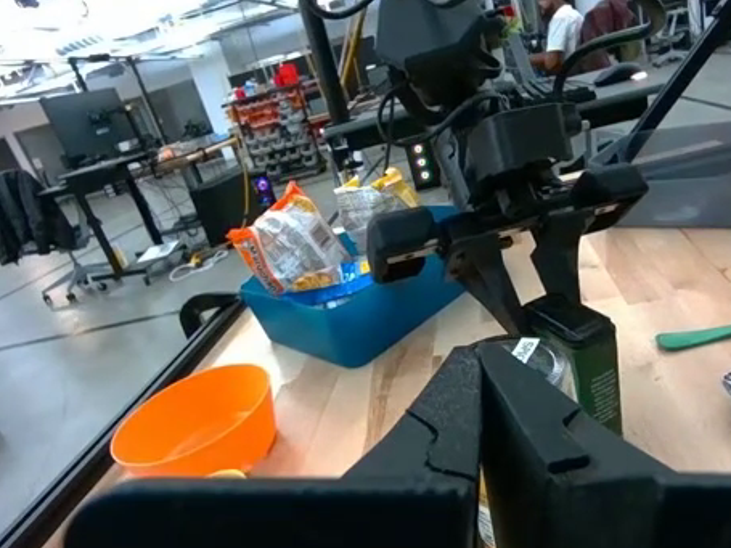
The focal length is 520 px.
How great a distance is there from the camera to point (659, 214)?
0.543m

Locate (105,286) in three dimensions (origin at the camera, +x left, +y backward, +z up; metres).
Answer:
(2.194, -4.689, -0.110)

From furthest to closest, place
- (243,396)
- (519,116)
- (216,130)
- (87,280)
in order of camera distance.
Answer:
(216,130) → (87,280) → (243,396) → (519,116)

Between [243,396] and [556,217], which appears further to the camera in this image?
[243,396]

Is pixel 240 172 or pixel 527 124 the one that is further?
pixel 240 172

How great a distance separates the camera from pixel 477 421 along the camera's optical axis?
0.239 feet

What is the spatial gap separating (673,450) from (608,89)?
3.503 feet

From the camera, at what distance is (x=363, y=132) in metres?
1.286

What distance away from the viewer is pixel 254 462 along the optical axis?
393 mm

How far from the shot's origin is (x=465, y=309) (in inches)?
20.49

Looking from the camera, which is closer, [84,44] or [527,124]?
[527,124]

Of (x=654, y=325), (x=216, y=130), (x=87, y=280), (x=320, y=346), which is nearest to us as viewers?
(x=654, y=325)

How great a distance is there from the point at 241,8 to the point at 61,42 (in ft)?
5.029

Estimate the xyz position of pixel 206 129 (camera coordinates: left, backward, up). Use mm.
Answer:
(1444, -4978, 1331)

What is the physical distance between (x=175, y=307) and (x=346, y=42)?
277.5cm

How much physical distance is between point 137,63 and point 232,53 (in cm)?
80.9

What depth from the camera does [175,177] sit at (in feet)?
17.028

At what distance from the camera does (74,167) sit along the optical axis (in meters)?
3.987

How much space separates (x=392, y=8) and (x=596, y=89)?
1036mm

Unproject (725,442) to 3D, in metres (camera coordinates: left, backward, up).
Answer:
(-0.203, -0.271, -0.096)

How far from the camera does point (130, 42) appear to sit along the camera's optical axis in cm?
474.4

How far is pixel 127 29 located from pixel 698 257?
17.244 ft

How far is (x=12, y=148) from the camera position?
5.118 metres
